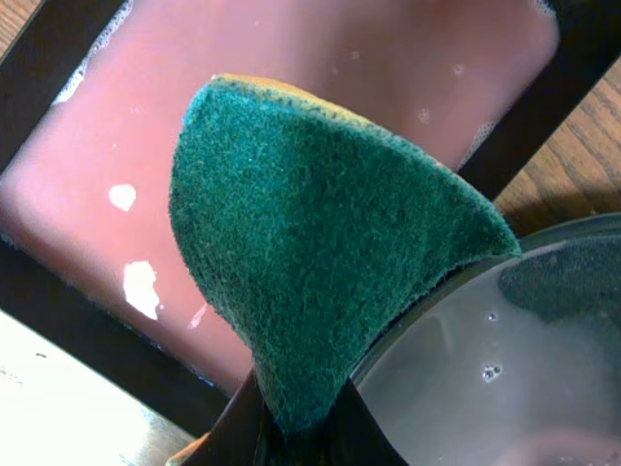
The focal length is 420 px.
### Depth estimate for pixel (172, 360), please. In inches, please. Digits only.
8.6

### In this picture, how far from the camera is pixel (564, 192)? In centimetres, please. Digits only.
23.0

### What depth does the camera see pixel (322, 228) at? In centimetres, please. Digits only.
6.9

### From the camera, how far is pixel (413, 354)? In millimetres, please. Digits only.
234

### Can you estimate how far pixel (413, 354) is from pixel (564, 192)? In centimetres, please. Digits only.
12.0

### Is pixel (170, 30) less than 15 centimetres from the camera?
no

